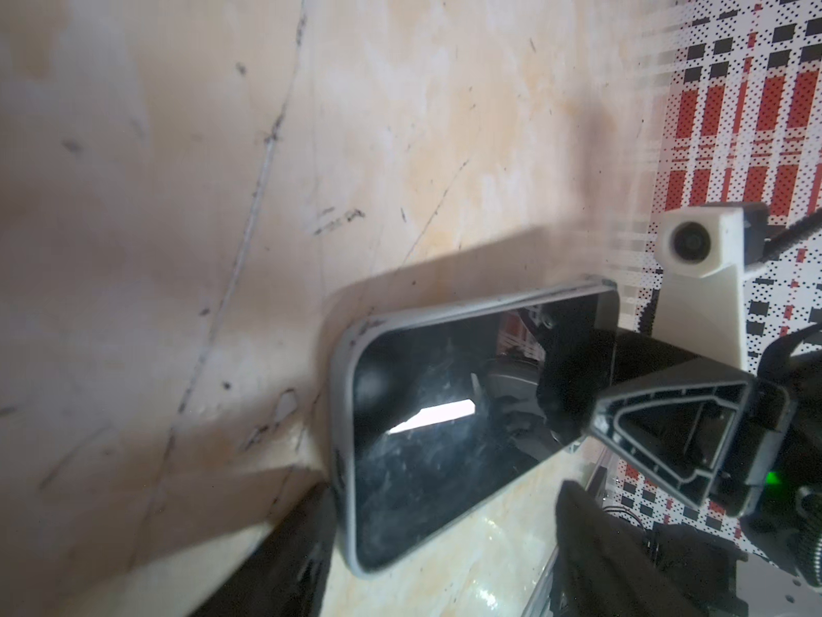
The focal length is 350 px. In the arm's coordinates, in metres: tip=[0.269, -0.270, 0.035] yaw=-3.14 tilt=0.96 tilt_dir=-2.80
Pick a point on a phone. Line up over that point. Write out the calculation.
Phone: pixel (466, 386)
Going straight down, the gripper lands at: (400, 483)
Error right in the picture ~ 0.026 m
Error up in the picture ~ 0.020 m
Picture right, in the arm's axes = (cos(yaw), sin(yaw)) = (cos(-3.14), sin(-3.14)) = (-1.000, -0.002)
Picture up, in the arm's axes = (-sin(yaw), cos(yaw)) = (0.002, -1.000)
Move = error right * picture right + error up * picture up = 0.026 * (-1.000, -0.002) + 0.020 * (0.002, -1.000) = (-0.026, -0.020) m
Target = tip + move = (0.269, -0.270) + (-0.026, -0.020) = (0.243, -0.290) m
Distance to move = sqrt((-0.026)**2 + (-0.020)**2) = 0.033 m
Lined up before moving (within 0.02 m)? 0.033 >= 0.02, so no
